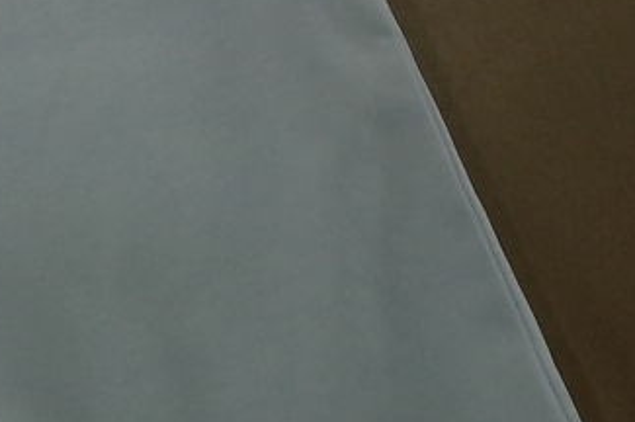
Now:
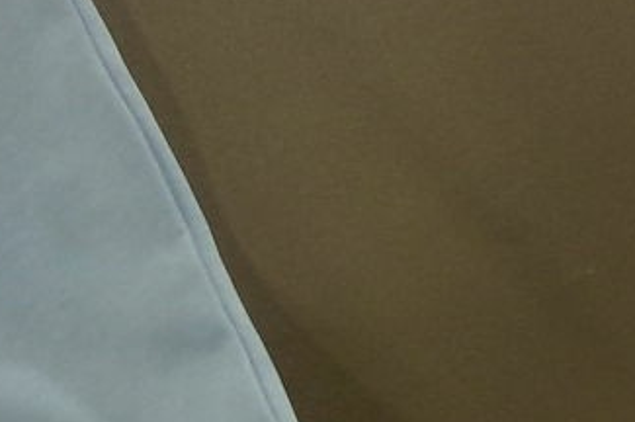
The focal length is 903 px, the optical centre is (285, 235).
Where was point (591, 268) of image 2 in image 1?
out of view
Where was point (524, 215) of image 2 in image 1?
out of view
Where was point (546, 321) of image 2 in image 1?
out of view
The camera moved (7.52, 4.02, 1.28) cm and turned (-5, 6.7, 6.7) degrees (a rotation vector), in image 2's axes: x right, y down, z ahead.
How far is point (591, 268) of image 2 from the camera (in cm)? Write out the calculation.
Same point in image 1: out of view, so can't triangulate
Depth by eye ≈ 20.5 cm
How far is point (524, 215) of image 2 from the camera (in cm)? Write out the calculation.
Same point in image 1: out of view, so can't triangulate
Depth by eye ≈ 20.7 cm
